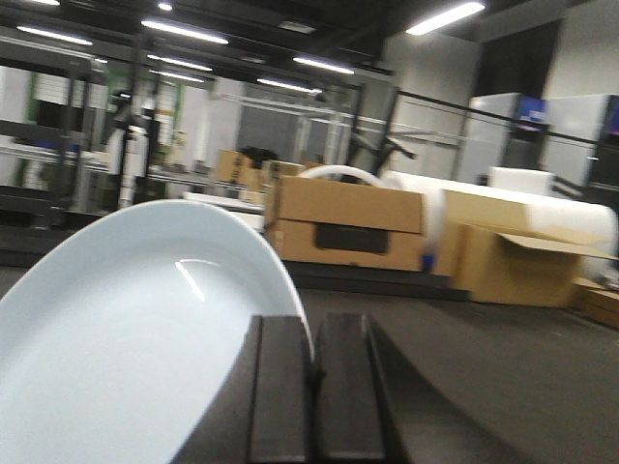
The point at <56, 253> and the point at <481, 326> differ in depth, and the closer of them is the point at <56, 253>.
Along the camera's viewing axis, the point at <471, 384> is 81.8 centimetres out.
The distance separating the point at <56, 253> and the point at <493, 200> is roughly 143.8 centimetres.
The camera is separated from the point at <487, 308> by 134.6 centimetres.
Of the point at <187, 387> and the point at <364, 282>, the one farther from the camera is the point at <364, 282>.
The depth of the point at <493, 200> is 147.9 centimetres.
